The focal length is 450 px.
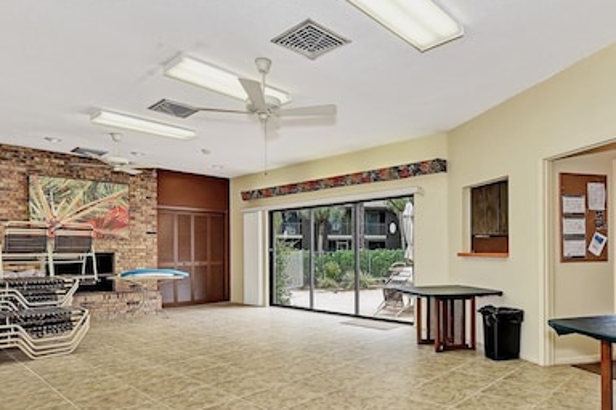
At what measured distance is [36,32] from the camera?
12.2ft

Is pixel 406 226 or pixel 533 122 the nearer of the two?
pixel 533 122

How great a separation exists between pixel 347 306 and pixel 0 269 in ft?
17.1

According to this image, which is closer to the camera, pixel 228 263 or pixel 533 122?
pixel 533 122

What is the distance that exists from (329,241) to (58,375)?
16.2 feet

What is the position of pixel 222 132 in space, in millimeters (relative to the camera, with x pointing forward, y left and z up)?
(6433, 1148, 974)

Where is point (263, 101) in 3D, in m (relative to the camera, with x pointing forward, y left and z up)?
(3.86, 0.34, 0.84)

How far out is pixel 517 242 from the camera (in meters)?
4.63

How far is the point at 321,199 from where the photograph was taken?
807cm

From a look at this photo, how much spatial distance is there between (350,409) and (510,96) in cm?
360

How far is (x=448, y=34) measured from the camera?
3349 millimetres

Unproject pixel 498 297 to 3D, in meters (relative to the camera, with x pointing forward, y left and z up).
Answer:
(4.93, -2.21, -1.07)

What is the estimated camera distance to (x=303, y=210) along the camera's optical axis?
348 inches

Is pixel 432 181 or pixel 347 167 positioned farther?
pixel 347 167

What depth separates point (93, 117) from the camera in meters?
5.81

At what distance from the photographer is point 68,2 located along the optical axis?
3252 millimetres

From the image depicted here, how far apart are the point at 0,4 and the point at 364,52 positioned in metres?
2.55

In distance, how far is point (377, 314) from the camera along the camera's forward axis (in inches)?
292

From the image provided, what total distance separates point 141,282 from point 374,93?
20.2 feet

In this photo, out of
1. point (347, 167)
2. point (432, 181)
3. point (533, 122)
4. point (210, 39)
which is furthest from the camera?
point (347, 167)

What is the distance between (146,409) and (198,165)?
20.1 feet

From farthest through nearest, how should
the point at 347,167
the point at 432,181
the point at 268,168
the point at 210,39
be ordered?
the point at 268,168 → the point at 347,167 → the point at 432,181 → the point at 210,39

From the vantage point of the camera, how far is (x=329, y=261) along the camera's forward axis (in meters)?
8.38
